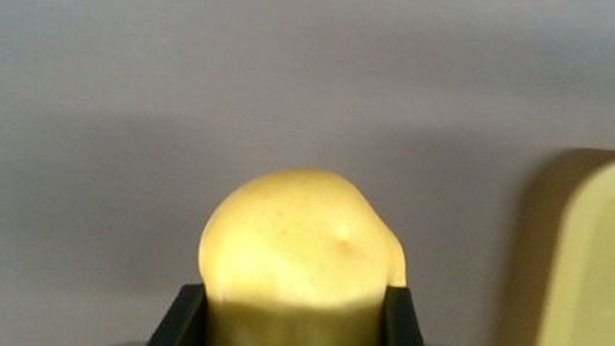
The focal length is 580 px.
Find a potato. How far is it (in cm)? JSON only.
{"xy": [299, 258], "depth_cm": 13.5}
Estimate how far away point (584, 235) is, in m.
0.299
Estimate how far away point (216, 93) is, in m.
0.272
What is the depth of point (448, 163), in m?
0.287
